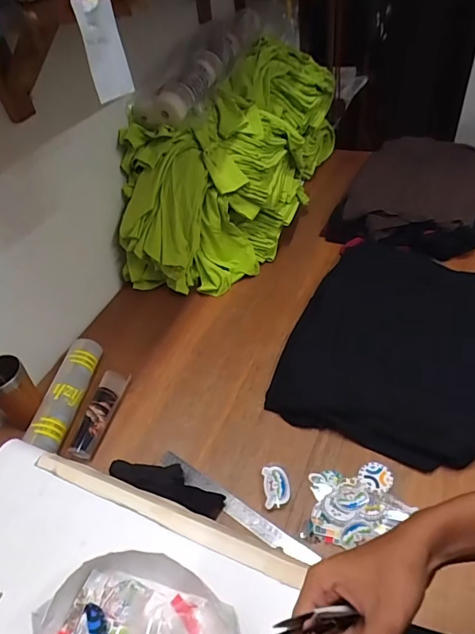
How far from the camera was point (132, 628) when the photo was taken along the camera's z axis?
44.5cm

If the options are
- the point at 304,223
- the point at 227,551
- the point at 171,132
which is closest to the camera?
the point at 227,551

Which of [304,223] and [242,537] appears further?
[304,223]

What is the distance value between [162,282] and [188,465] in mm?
499

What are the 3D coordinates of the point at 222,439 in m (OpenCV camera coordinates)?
(-0.029, 0.226, 0.797)

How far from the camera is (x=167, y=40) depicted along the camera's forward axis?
102.9 cm

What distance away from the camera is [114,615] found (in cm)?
45.5

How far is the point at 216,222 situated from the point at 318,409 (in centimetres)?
51.4

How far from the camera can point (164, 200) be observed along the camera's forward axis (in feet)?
3.265

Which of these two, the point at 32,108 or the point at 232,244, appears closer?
the point at 32,108

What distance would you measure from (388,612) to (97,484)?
399 mm

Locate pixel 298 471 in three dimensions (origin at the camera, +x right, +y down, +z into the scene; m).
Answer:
(0.105, 0.267, 0.745)

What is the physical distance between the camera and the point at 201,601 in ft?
1.529

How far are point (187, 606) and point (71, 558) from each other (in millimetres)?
152

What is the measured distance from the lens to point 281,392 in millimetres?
872

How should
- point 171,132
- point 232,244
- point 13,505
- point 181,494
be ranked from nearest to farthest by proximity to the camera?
1. point 13,505
2. point 181,494
3. point 171,132
4. point 232,244

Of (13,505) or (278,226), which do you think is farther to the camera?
(278,226)

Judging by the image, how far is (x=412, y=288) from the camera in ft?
4.016

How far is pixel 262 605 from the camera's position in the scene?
1.515 ft

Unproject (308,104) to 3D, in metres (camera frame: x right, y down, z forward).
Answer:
(0.205, -0.615, 1.248)

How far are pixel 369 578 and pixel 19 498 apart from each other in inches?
17.93

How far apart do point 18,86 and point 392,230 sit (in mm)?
894

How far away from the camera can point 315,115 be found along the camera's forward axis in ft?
4.319
